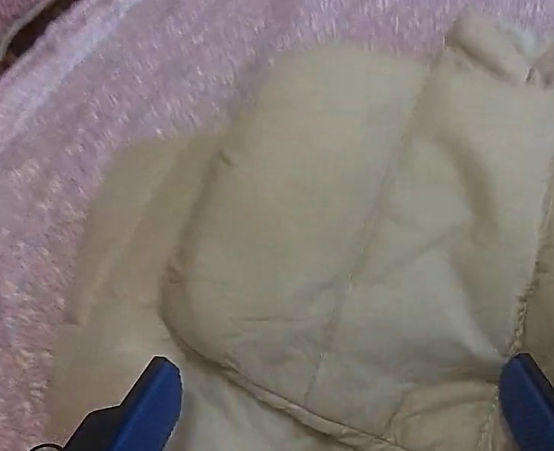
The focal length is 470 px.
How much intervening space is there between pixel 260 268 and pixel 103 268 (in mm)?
83

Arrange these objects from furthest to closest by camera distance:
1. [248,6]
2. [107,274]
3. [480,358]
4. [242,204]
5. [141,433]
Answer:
[248,6], [107,274], [242,204], [480,358], [141,433]

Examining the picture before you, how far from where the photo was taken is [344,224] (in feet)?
0.419

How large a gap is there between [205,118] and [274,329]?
0.226 metres

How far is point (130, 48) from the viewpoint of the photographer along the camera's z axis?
0.453 m

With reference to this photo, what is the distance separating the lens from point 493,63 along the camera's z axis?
0.232 metres

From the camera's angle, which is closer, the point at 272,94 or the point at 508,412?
the point at 508,412

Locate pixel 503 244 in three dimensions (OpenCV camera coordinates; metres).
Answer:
(0.062, 0.005, 0.118)

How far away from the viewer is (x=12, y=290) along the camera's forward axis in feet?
0.866

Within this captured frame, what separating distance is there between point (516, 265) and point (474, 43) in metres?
0.182

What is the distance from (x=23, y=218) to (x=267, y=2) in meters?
0.299

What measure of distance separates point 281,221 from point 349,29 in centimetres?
26.9

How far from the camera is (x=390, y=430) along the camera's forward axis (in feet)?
0.376

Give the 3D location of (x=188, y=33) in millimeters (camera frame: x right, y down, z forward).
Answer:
(-92, -189, 429)

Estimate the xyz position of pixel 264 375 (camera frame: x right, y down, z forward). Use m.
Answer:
(-0.004, 0.041, 0.123)

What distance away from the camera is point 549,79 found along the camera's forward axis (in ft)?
0.729

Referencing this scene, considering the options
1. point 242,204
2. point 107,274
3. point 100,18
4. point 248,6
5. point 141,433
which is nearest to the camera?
point 141,433

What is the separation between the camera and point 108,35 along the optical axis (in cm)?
51.3

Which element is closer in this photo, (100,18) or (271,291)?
(271,291)

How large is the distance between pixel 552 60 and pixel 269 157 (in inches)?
8.01

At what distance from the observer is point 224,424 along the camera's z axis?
0.128 m

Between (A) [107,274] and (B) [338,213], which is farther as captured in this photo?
(A) [107,274]

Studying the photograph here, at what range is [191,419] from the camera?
0.130 metres
